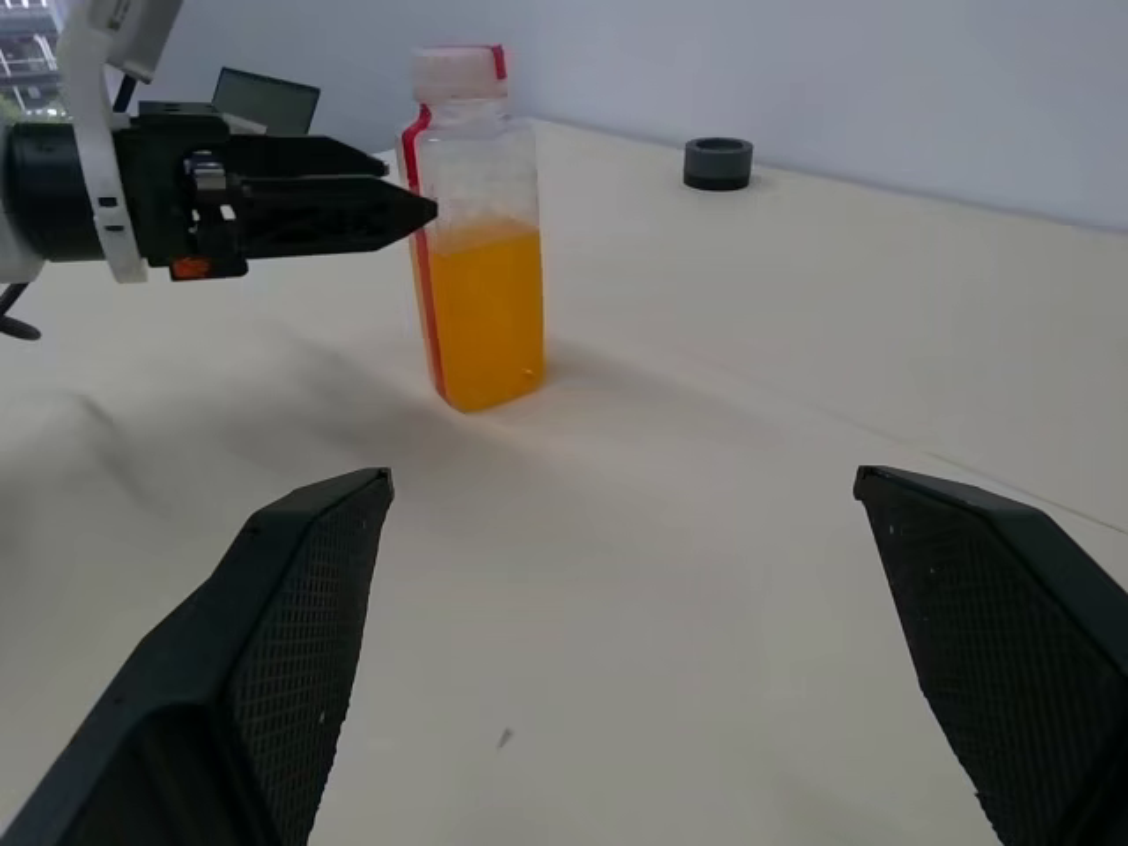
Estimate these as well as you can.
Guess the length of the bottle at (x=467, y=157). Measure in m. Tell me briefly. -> Along its longest axis, the bottle at (x=467, y=157) measures 0.158m.
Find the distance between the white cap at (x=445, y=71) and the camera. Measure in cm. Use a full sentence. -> The range from the camera to the white cap at (x=445, y=71) is 25.8cm.
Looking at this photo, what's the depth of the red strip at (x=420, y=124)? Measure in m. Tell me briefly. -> The red strip at (x=420, y=124) is at a depth of 0.267m.
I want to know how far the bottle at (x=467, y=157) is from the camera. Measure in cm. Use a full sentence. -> The range from the camera to the bottle at (x=467, y=157) is 27.7cm.
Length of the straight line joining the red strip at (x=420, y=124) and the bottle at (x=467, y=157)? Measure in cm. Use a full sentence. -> The direct distance between the red strip at (x=420, y=124) and the bottle at (x=467, y=157) works out to 2.2cm.
